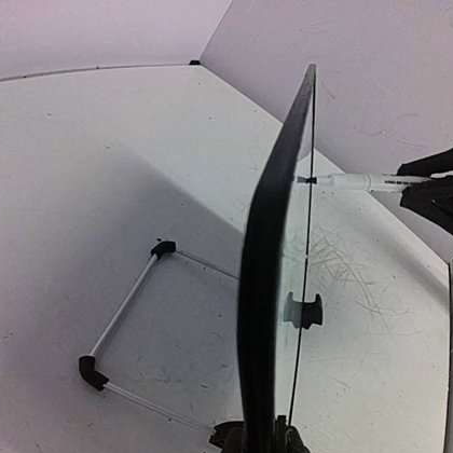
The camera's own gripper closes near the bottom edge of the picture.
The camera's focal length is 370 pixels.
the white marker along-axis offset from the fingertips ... 0.13 m.
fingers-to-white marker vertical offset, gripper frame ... 0.04 m up.
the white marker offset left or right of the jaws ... 0.07 m right.
